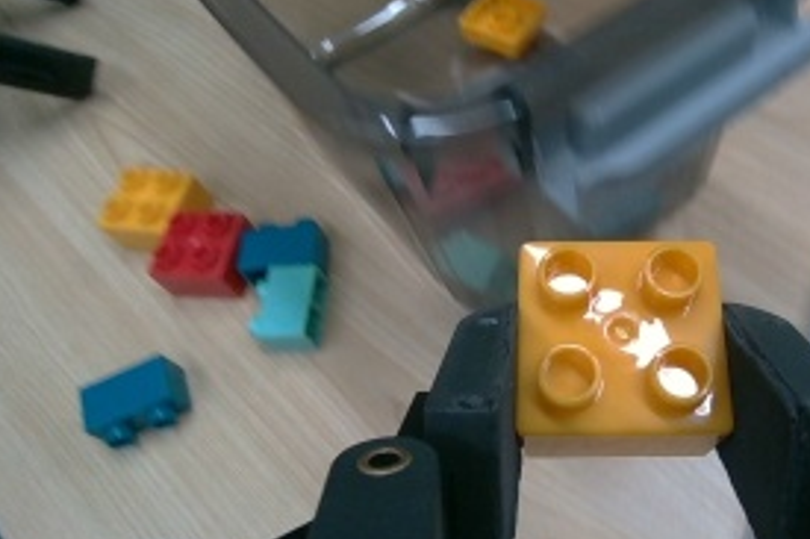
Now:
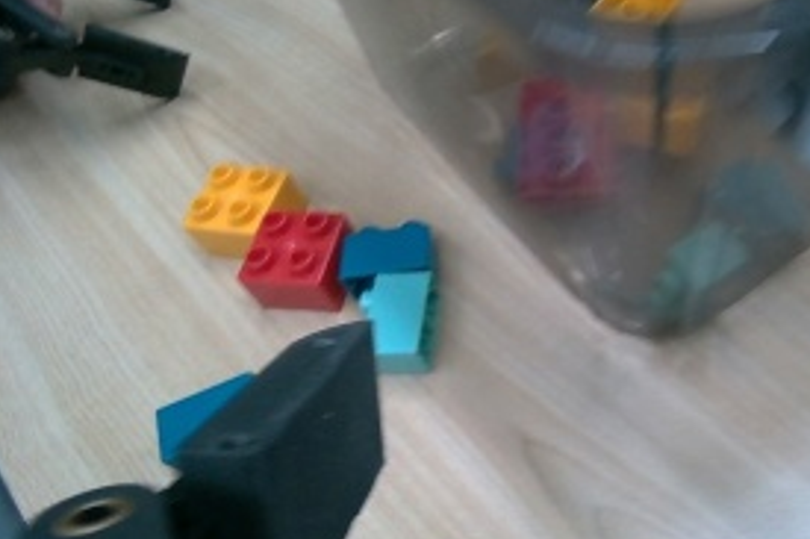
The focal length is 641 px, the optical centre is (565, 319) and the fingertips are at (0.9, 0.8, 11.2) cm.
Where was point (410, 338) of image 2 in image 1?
[298, 322]
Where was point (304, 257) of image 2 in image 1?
[205, 255]
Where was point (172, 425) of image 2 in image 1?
[94, 401]
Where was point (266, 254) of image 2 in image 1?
[172, 252]
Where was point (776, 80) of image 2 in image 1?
[503, 145]
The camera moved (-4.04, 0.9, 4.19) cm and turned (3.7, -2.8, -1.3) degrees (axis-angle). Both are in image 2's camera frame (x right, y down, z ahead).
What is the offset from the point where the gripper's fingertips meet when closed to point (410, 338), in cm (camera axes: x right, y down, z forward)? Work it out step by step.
In image 1: (298, 322)
Lens distortion: small
With the camera's turn undone = (298, 322) rotated by (-3.7, 2.8, 1.3) degrees = (333, 357)
Parallax in x = 333 - 410 = -77 px
Pixels from centre = 333 - 565 = -232 px
Depth = (focal length * move right - pixels from centre * move ahead) / parallax = (641 * (-4.04) - (-232) * 4.19) / (-77) = (-2589.64 - (-972.08)) / (-77) = -1617.56 / (-77) = 21.0 cm
Right of the camera = (x - centre x) * depth / focal length = (410 - 565) * 21.0 / 641 = -5.1 cm
Down from the camera = (y - centre y) * depth / focal length = (338 - 319) * 21.0 / 641 = 0.6 cm
Offset = (right, down, depth) - fingertips = (-5.1, 0.6, 21.0) - (0.9, 0.8, 11.2) = (-6.0, -0.2, 9.8) cm
Would the fingertips close on that exact spot? no
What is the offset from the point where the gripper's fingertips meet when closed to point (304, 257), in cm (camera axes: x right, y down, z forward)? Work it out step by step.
In image 1: (205, 255)
Lens distortion: small
With the camera's turn undone = (205, 255) rotated by (-3.7, 2.8, 1.3) degrees = (248, 290)
Parallax in x = 248 - 304 = -56 px
Pixels from centre = 248 - 565 = -317 px
Depth = (focal length * move right - pixels from centre * move ahead) / parallax = (641 * (-4.04) - (-317) * 4.19) / (-56) = (-2589.64 - (-1328.23)) / (-56) = -1261.41 / (-56) = 22.5 cm
Right of the camera = (x - centre x) * depth / focal length = (304 - 565) * 22.5 / 641 = -9.2 cm
Down from the camera = (y - centre y) * depth / focal length = (257 - 319) * 22.5 / 641 = -2.2 cm
Offset = (right, down, depth) - fingertips = (-9.2, -2.2, 22.5) - (0.9, 0.8, 11.2) = (-10.1, -3.0, 11.3) cm
Would the fingertips close on that exact spot? no
